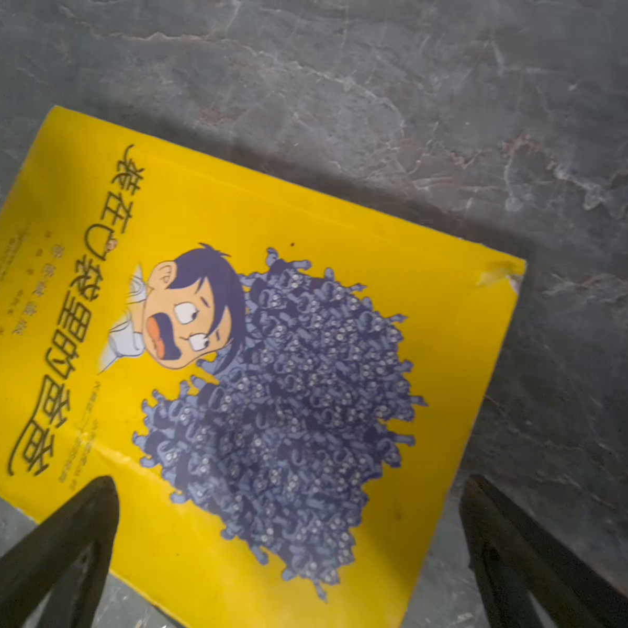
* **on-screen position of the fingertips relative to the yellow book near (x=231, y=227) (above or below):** below
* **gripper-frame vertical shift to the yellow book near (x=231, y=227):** up by 5.2 cm
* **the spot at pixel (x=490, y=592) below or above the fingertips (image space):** below
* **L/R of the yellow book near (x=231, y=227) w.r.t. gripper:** left
